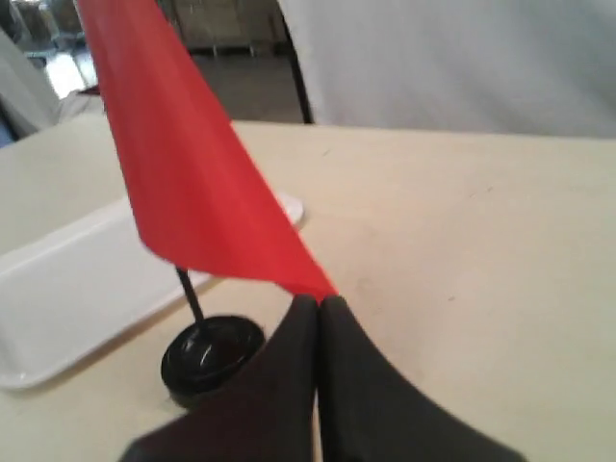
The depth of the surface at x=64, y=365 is 31 cm.
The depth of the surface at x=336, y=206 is 43 cm.
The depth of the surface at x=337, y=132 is 58 cm.
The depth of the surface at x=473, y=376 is 25 cm.
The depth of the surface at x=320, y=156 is 53 cm.
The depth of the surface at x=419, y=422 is 7 cm.
